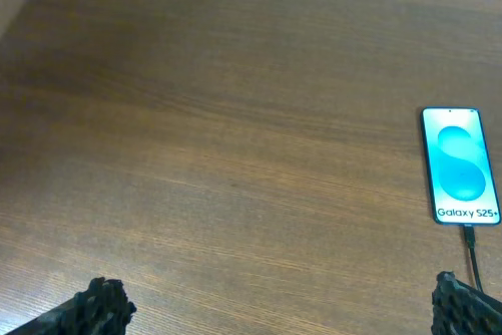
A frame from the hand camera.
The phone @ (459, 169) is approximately 7.9 cm in width.
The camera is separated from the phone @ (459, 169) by 40.0 cm.
